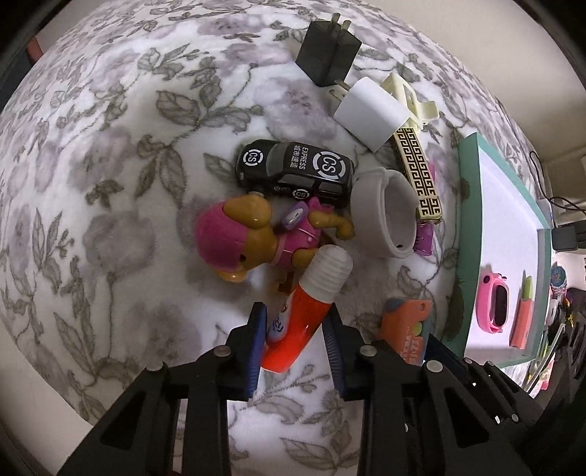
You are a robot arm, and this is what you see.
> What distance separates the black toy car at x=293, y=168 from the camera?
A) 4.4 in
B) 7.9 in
A)
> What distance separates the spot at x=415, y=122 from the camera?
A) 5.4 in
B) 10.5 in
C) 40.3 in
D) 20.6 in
A)
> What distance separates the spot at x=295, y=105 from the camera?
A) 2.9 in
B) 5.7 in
B)
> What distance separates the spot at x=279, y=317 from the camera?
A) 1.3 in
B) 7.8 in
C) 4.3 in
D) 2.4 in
C)
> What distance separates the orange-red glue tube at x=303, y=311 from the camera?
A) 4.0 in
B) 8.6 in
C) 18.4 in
A)
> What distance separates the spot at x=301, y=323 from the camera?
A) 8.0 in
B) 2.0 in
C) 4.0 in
C)
